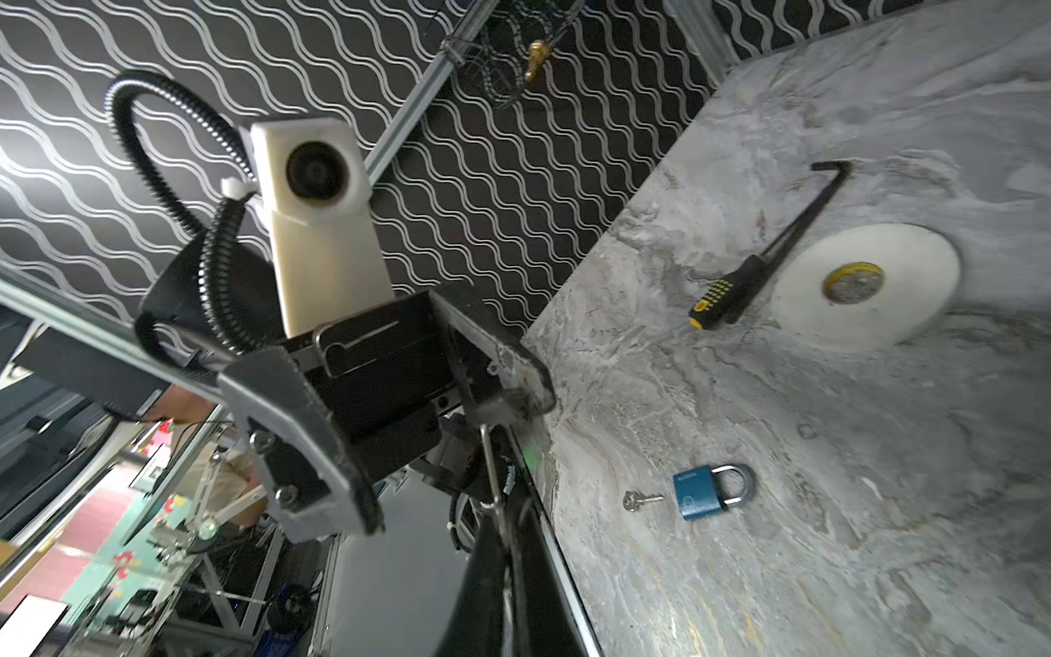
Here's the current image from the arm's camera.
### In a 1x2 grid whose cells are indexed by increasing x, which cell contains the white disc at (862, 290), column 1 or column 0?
Column 1.

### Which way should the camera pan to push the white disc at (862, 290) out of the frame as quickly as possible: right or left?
Left.

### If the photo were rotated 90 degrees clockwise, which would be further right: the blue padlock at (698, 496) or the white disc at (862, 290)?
The white disc.

